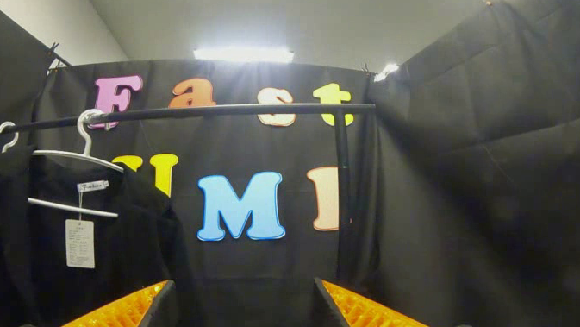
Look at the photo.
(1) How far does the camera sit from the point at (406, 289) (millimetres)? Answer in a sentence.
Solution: In camera coordinates, the point at (406, 289) has a depth of 819 millimetres.
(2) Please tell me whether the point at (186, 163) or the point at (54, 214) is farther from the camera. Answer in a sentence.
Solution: As for the point at (186, 163) and the point at (54, 214), the farther away is the point at (186, 163).
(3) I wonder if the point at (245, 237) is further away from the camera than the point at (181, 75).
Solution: nope
